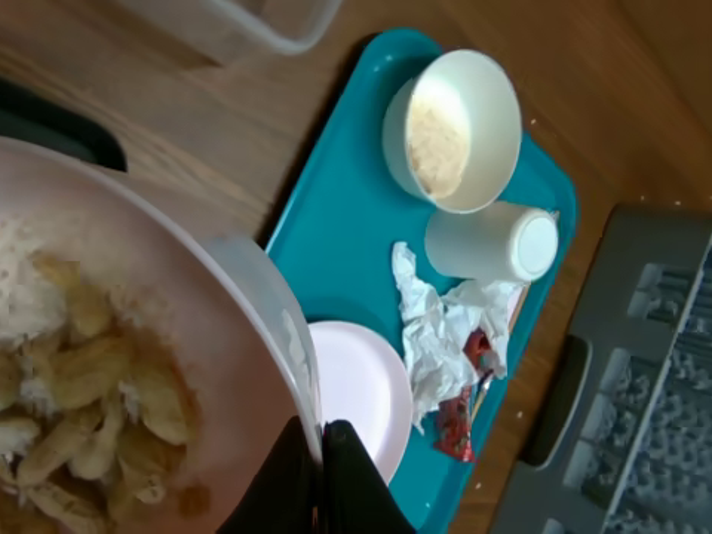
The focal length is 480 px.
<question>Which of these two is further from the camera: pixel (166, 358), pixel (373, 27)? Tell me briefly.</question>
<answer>Pixel (373, 27) is farther.</answer>
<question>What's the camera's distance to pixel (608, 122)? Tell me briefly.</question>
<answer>0.550 metres.</answer>
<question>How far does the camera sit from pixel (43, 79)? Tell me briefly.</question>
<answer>I'd say 0.257 metres.</answer>
